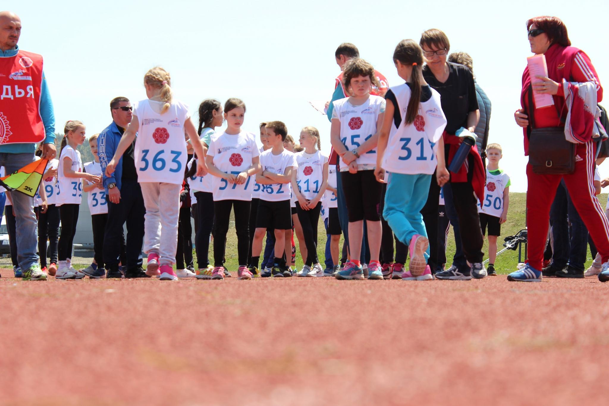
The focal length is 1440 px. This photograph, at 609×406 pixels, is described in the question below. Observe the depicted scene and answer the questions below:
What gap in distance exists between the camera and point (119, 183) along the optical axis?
15.2 m

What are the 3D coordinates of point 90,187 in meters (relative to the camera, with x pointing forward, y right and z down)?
(17.75, -2.64, -0.19)

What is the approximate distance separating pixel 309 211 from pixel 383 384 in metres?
16.3

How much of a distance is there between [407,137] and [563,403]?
9159 millimetres

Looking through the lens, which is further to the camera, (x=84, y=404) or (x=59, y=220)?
(x=59, y=220)

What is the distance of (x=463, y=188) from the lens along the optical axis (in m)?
13.5

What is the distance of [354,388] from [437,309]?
320 cm

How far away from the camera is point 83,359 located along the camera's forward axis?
4.60 meters

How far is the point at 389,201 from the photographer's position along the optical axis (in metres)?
12.6

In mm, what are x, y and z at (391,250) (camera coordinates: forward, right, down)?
(14555, 883, 481)

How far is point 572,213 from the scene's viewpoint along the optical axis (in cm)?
1622

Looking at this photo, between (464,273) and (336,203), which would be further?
(336,203)

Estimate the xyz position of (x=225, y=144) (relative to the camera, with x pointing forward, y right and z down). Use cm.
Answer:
(1529, -84, -62)

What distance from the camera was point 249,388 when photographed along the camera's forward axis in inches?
150

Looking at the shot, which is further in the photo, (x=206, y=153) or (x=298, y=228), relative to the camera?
(x=298, y=228)

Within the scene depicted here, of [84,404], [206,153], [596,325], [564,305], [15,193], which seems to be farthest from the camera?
[206,153]

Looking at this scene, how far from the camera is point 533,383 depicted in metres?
3.95

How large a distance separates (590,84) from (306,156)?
30.8ft

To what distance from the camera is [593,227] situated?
40.0 feet

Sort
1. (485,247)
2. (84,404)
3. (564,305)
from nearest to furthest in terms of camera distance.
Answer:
(84,404), (564,305), (485,247)

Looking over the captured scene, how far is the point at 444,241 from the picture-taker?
17.7m

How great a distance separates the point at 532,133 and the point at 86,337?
750 centimetres

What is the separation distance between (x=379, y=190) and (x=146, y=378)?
9.27 metres
